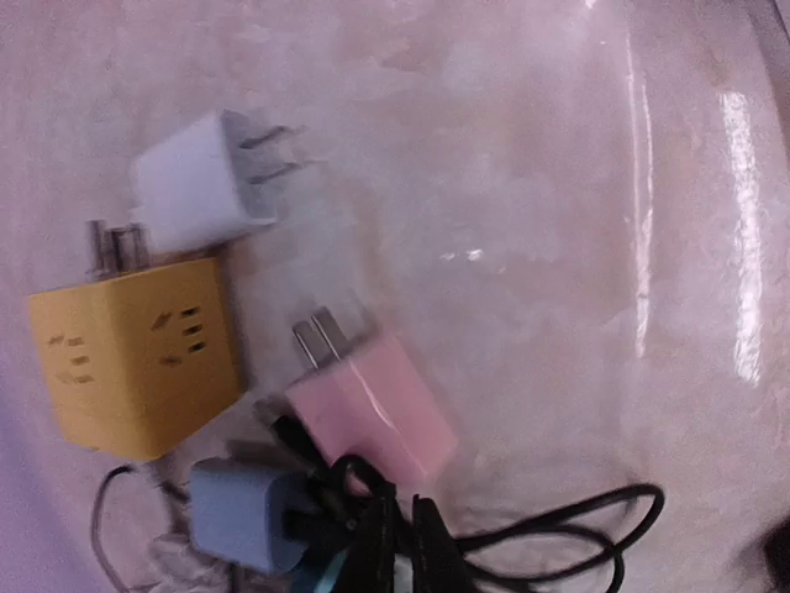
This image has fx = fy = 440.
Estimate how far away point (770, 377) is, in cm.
11.3
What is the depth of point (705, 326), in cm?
11.8
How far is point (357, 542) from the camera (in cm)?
7.3
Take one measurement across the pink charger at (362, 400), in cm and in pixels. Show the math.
Physical size ≈ 6.8 cm
Edges: (311, 319), (416, 486)
Size in the image = √((416 − 311)² + (486 − 319)²) = 197 px
